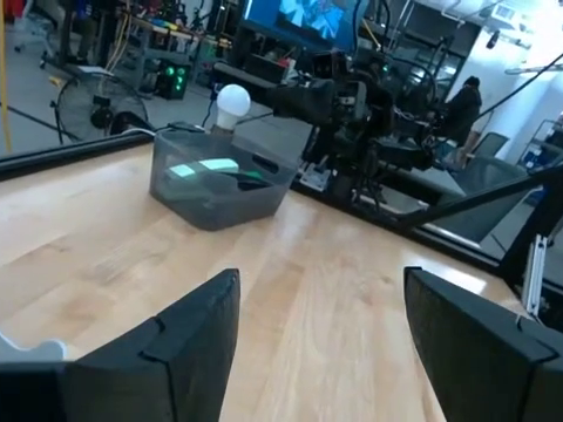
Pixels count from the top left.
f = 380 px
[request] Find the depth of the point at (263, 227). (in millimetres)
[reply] That's 550 millimetres.
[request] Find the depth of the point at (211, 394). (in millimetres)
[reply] That's 80 millimetres.
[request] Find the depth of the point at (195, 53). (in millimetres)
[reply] That's 4866 millimetres.
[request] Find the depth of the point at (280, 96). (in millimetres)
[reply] That's 560 millimetres.
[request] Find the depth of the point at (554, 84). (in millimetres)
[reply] That's 4097 millimetres.
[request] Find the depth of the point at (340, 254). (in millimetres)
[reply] That's 560 millimetres.
